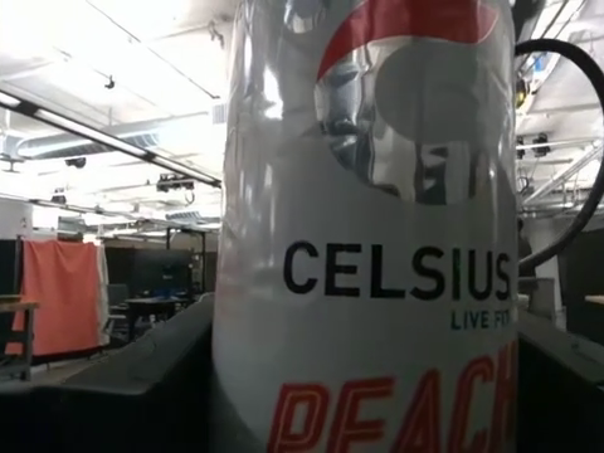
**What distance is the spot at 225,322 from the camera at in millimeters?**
72

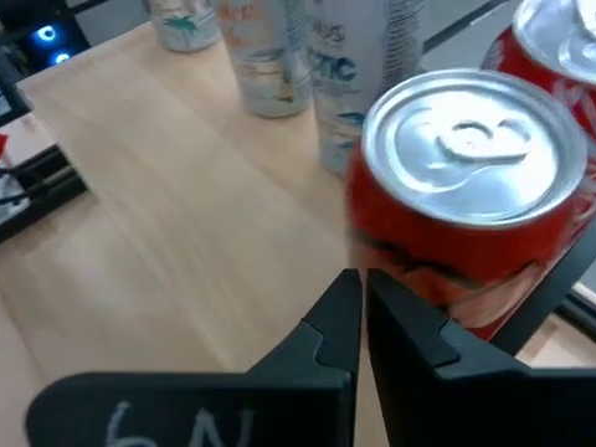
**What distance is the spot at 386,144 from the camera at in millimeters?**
99

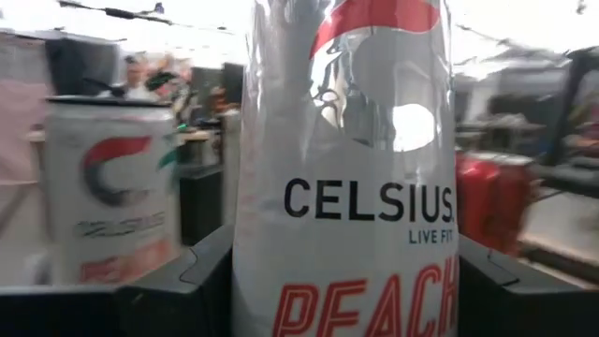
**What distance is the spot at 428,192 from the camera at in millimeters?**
64

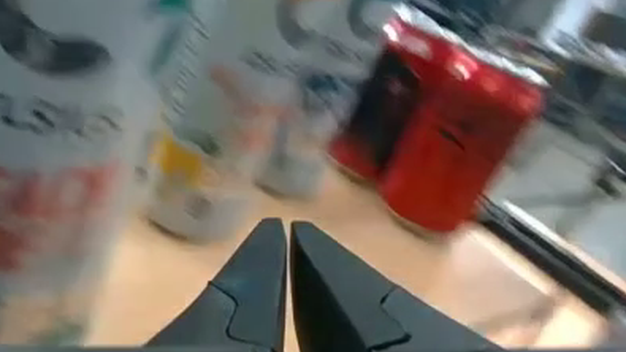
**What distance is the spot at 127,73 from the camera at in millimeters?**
108

